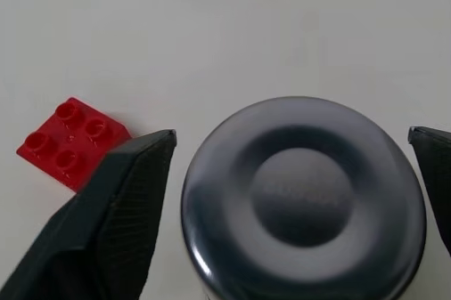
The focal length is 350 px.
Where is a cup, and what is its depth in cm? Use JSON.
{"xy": [302, 202], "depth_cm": 7.5}
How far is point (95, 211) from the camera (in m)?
0.060
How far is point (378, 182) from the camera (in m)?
0.079
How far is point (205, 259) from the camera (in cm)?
7.1
